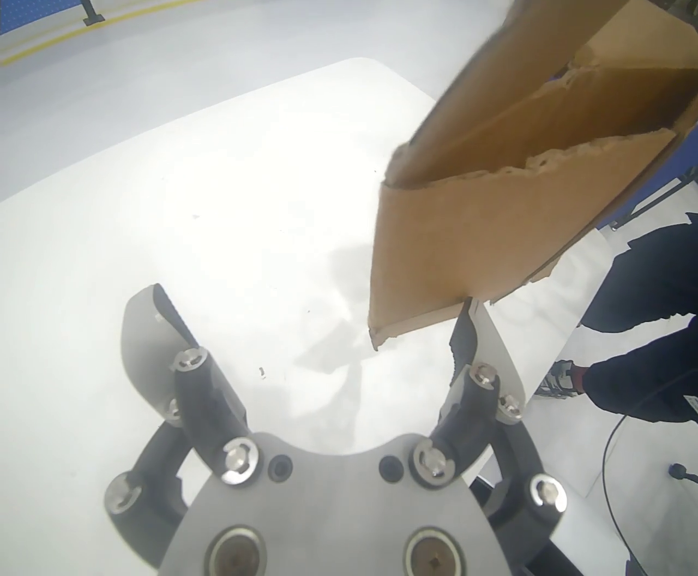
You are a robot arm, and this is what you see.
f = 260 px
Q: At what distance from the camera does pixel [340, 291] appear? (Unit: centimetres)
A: 30.3
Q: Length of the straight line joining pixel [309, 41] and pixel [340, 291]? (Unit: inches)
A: 96.3
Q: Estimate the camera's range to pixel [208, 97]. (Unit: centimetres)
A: 149.5
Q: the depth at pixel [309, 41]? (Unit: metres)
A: 1.871
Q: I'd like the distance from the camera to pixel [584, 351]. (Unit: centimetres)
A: 103.1
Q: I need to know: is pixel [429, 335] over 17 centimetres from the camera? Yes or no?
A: Yes
